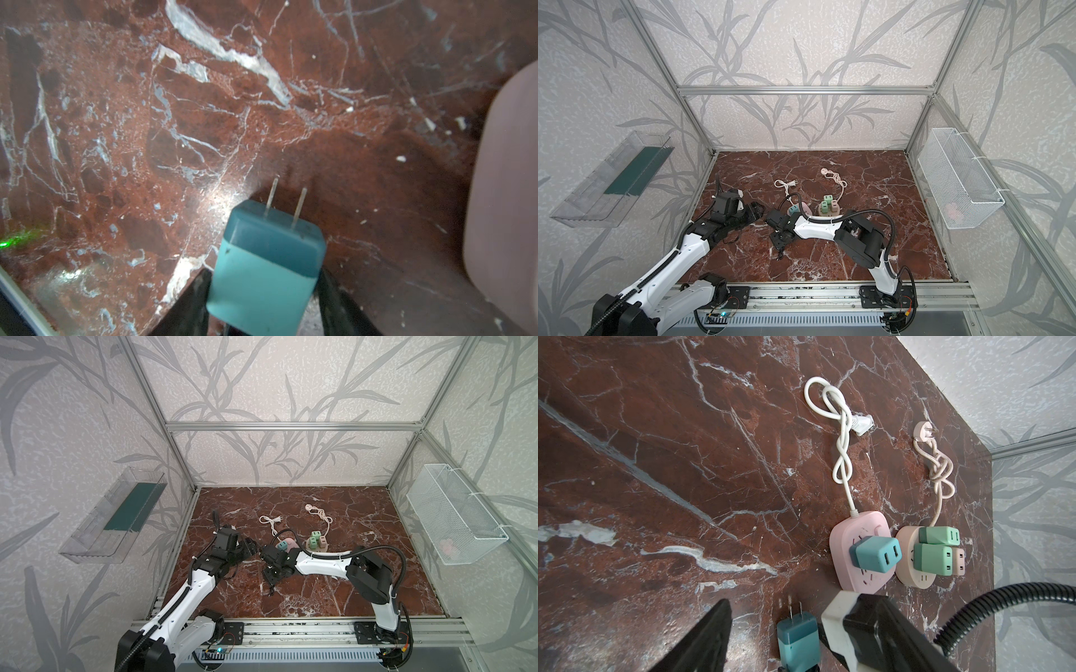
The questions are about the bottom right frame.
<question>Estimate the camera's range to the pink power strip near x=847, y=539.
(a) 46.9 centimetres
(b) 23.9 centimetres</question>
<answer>(b) 23.9 centimetres</answer>
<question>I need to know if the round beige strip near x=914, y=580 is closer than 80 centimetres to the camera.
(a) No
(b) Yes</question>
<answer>(b) Yes</answer>
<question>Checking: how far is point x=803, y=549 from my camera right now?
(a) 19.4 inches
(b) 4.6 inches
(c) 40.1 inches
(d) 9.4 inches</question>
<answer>(d) 9.4 inches</answer>
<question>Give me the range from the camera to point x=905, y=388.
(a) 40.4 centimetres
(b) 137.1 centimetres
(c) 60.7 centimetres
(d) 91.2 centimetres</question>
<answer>(a) 40.4 centimetres</answer>
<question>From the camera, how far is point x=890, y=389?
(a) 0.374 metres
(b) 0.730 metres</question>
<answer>(a) 0.374 metres</answer>
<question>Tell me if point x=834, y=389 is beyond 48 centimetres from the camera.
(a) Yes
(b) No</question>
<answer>(b) No</answer>
